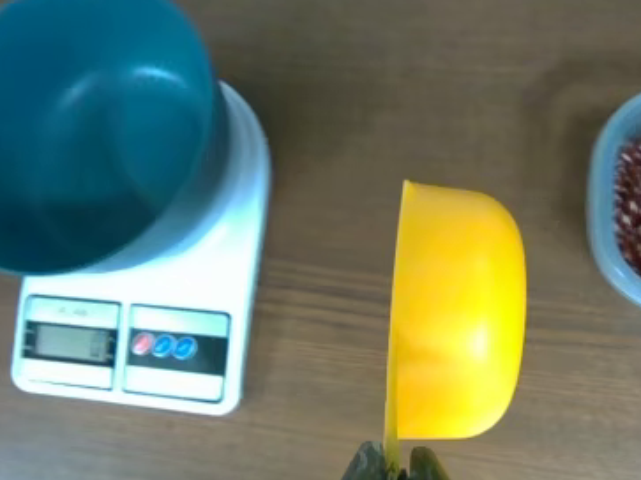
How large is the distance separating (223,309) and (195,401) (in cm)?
5.8

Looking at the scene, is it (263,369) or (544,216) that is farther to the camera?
(263,369)

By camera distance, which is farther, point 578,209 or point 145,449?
point 145,449

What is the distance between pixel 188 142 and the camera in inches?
14.94

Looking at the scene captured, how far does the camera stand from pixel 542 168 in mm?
354

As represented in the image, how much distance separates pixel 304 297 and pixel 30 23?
0.23m

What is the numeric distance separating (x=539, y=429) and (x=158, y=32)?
32.3cm

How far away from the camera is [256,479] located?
0.35 meters

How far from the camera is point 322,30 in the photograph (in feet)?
1.39

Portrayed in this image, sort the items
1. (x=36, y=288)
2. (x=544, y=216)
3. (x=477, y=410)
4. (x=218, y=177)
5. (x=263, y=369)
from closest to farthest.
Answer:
(x=477, y=410) < (x=218, y=177) < (x=544, y=216) < (x=263, y=369) < (x=36, y=288)

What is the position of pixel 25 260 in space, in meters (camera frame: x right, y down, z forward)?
(-0.156, 0.011, 0.332)

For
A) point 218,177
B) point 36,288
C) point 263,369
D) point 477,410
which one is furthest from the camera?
point 36,288

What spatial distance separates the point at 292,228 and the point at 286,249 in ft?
0.05

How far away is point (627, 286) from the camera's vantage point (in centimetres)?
25.6

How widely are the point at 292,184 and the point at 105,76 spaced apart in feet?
0.45

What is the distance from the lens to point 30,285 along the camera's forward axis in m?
0.40

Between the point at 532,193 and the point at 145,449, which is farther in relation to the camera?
the point at 145,449

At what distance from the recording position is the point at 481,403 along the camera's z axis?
102mm

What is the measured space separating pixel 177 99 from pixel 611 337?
1.011 ft

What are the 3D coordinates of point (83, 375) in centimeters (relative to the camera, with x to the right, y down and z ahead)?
(-14.8, 8.6, 38.4)

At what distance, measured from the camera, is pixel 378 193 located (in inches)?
14.95

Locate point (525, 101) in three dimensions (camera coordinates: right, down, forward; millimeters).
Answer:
(136, -92, 369)

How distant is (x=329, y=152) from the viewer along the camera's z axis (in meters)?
0.40
